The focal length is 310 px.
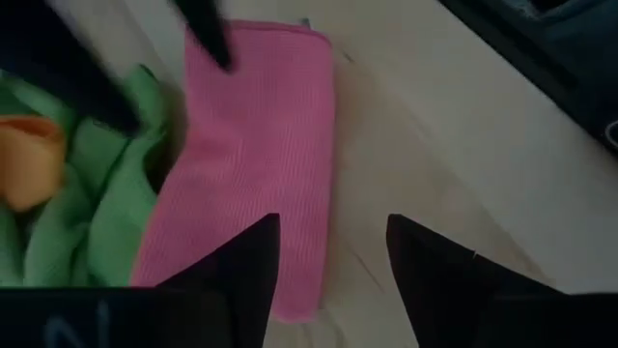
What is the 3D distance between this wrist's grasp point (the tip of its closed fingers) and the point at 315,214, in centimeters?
4.2

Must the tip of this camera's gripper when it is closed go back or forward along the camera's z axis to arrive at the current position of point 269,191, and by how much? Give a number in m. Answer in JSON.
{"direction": "forward", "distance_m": 0.040}

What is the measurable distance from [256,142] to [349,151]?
0.050 metres

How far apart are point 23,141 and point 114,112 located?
0.082 metres

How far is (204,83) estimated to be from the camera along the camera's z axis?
15.5 centimetres

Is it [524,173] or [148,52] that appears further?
[148,52]

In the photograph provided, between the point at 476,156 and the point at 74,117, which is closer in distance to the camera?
the point at 476,156

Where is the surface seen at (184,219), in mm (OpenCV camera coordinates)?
(-58, 20, 142)

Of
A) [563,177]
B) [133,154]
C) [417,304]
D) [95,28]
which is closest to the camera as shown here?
[417,304]

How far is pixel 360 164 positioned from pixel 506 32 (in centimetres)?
9.9

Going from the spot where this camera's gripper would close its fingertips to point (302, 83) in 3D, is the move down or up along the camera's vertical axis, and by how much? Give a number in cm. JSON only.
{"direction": "up", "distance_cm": 6.5}

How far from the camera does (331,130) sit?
159 millimetres

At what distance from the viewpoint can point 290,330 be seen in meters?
0.163

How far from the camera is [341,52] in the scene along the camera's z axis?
18.1 centimetres

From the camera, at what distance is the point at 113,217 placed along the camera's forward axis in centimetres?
16.9

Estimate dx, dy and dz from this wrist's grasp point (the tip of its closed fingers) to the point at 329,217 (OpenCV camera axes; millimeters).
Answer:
(0, 2, 58)

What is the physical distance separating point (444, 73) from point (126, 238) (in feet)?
0.629

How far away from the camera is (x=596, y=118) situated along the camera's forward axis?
13.8cm

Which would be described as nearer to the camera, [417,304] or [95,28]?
[417,304]

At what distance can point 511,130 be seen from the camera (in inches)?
5.92

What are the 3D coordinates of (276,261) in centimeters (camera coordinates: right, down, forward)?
(-1.1, 2.7, 9.8)

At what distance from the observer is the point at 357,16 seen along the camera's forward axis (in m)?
0.182

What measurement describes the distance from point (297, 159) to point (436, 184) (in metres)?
0.070

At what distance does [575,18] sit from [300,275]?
17.8 cm

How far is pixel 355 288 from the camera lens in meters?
0.158

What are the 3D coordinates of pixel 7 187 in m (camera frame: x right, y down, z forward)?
(-0.170, 0.006, 0.173)

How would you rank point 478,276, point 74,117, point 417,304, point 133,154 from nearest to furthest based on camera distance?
point 478,276 < point 417,304 < point 133,154 < point 74,117
